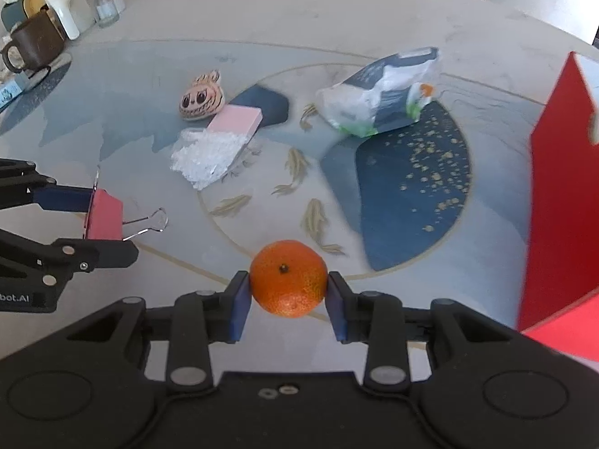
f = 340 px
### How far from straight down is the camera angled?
30 degrees

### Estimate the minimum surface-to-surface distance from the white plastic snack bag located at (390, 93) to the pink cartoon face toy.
8.9 cm

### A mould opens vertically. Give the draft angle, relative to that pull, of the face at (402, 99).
3 degrees

